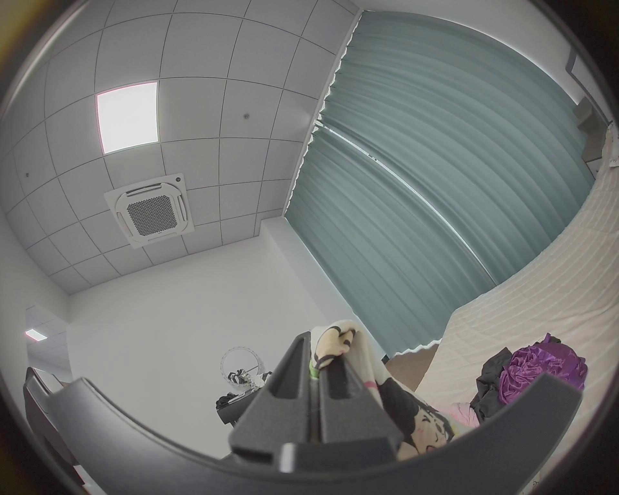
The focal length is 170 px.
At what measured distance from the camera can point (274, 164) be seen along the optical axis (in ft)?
6.916

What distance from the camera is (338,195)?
1968 millimetres

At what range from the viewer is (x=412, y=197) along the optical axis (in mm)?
1297

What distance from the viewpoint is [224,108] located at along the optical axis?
1202 millimetres

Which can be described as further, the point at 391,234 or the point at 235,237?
the point at 235,237

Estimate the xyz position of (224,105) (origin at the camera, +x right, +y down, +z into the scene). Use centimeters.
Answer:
(-81.5, -136.0, 118.2)

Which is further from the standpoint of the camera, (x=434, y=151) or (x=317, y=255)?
(x=317, y=255)

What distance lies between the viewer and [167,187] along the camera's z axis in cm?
140.3

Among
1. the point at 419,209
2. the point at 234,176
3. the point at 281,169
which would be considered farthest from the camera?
the point at 281,169

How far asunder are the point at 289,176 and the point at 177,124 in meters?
1.669

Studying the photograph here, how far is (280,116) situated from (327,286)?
232.1 centimetres

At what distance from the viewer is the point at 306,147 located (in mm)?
2125

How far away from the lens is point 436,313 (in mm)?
1356

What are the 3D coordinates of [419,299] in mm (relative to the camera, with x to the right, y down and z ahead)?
(1137, 534, 1486)

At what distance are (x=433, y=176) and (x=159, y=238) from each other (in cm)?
312.9

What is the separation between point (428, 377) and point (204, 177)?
258.6 centimetres

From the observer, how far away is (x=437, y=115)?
88.6cm

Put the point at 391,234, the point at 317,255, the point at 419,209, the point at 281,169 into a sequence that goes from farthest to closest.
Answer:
1. the point at 317,255
2. the point at 281,169
3. the point at 391,234
4. the point at 419,209

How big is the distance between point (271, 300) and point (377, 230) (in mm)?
1745

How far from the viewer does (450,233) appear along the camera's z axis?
3.679 feet

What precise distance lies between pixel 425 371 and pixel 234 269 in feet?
9.090

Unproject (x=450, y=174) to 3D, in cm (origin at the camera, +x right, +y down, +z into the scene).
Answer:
(110.4, -57.4, 98.9)

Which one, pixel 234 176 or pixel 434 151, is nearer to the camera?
pixel 434 151
